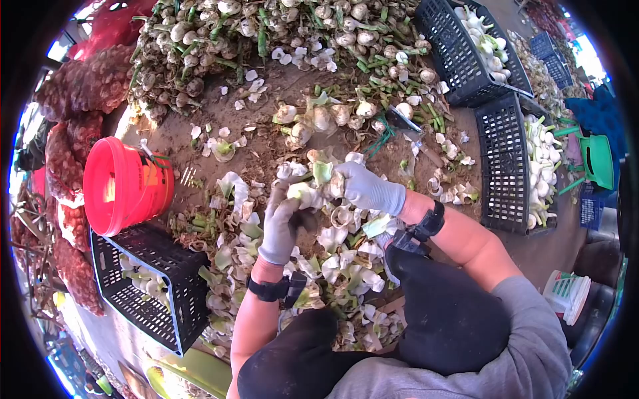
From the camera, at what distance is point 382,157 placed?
1.758 feet

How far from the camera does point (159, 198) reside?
445 mm

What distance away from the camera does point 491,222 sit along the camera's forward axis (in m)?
0.48

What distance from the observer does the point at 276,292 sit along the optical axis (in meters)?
0.32

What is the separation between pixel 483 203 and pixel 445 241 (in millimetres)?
422

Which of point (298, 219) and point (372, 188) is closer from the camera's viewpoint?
point (372, 188)

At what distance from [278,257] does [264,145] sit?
1.106 ft

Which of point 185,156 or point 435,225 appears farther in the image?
point 185,156

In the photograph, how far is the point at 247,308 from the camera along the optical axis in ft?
0.96

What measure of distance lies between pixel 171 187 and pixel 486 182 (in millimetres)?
1009

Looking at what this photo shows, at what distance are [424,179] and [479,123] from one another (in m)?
0.31

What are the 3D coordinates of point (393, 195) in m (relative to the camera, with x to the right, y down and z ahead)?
(0.105, -0.017, 0.289)

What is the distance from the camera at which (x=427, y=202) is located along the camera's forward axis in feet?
0.94

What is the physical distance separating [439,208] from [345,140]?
0.32 meters

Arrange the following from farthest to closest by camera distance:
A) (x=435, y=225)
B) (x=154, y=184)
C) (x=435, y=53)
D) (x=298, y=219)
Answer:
(x=435, y=53), (x=154, y=184), (x=298, y=219), (x=435, y=225)

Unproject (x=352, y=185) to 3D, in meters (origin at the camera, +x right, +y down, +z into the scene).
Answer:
(0.044, -0.031, 0.292)

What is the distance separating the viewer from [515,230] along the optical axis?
37.5cm

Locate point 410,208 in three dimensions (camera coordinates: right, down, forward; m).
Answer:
(0.135, 0.003, 0.292)

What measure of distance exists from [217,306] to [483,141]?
39.24 inches

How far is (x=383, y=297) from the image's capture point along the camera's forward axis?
0.57 meters

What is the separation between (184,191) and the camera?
0.52 metres

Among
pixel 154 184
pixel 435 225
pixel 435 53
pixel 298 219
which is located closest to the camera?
pixel 435 225

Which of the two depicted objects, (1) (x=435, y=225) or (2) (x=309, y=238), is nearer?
(1) (x=435, y=225)
